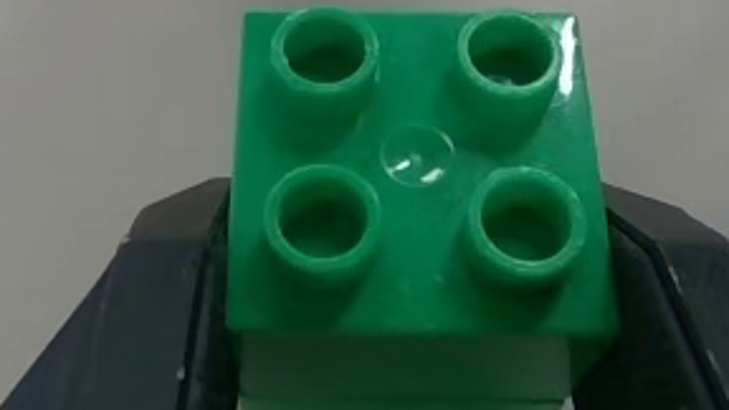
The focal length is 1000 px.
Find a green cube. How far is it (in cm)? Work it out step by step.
Location: (421, 297)
Edges: (232, 222), (606, 228)
Span in the image = √((606 − 232)² + (228 − 222)²) = 374 px
True span ≈ 3.0 cm
Distance from the camera = focal length × true span ÷ span in the image = 1000 × 3.0 ÷ 374 = 8.0 cm
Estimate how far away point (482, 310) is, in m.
0.077
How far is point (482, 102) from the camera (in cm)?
8.1
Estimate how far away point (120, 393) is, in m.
0.064
